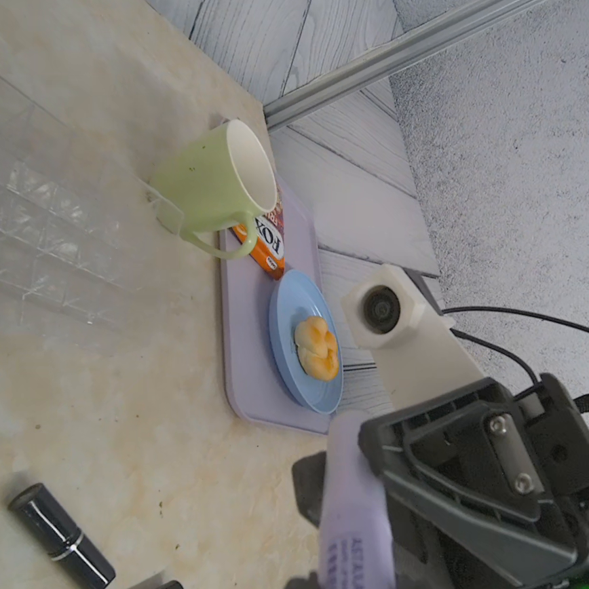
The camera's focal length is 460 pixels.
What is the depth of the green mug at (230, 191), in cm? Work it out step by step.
True size ≈ 12.0 cm
Edge pixels: (168, 231), (271, 166)
Size in pixels = sqrt((271 - 168)^2 + (231 - 166)^2) = 122 px
Distance from the camera = focal length * true size / size in pixels = 460 * 12.0 / 122 = 45.2 cm
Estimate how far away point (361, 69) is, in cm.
75.9
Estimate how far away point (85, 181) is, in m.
0.375
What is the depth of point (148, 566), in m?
0.346
